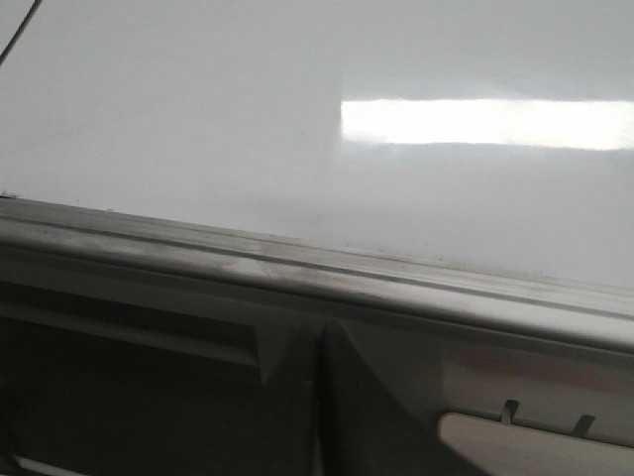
Prompt: Estimate depth: the rail @ 396,283.
Response: Roughly 183 mm.

Prompt: The rail @ 396,283 from pixel 270,188, distance?
Response: Roughly 65 mm.

Prompt: Could you figure out which of pixel 106,79 and pixel 419,201 is farther away?
Response: Pixel 106,79.

Prompt: Estimate how far from the lens pixel 255,48 is.
Response: Roughly 218 mm.

Prompt: Pixel 270,188 — depth?
Response: Roughly 203 mm.

Prompt: How far apart, point to point, are pixel 543,227 and pixel 106,79?
Response: Roughly 199 mm.

Prompt: Tell me the distance from the viewpoint to pixel 304,447.
Response: Roughly 67 mm.

Prompt: Estimate depth: pixel 312,357.
Response: Roughly 95 mm.

